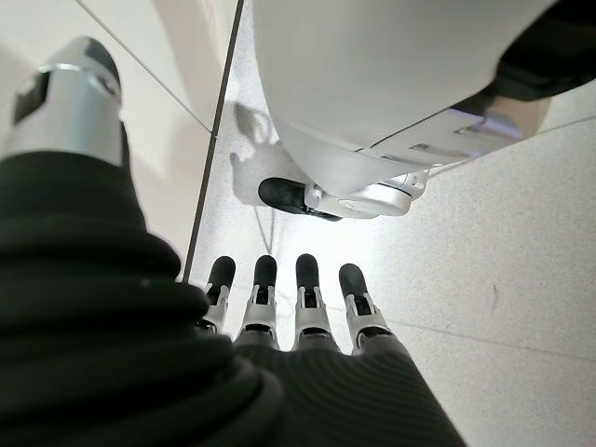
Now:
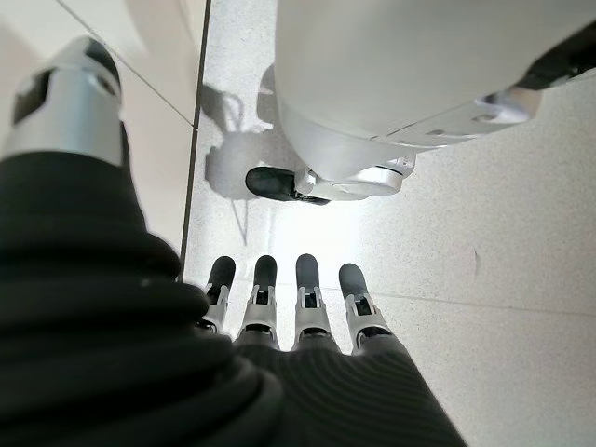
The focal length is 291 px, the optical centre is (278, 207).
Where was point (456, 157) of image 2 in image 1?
[479, 184]
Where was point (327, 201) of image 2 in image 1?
[338, 218]
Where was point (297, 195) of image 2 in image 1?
[308, 209]
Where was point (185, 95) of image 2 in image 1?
[207, 103]
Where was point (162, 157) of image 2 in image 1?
[177, 162]
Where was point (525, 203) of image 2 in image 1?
[552, 238]
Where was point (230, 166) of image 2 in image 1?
[245, 174]
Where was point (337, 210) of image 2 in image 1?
[349, 228]
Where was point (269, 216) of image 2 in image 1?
[279, 228]
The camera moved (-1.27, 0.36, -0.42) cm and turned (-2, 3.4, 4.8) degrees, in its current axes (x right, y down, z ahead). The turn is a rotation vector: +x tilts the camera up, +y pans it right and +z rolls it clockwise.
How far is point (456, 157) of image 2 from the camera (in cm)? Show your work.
In image 1: (479, 184)
Lens distortion: too large to triangulate
Depth ≈ 64.5 cm
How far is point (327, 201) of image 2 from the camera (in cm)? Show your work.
In image 1: (338, 218)
Lens distortion: small
Corrected for the turn = (338, 218) rotated by (2, -3.4, -4.8) degrees = (320, 203)
Parallax in x = 320 - 327 = -7 px, too small to triangulate
Depth ≈ 61.7 cm
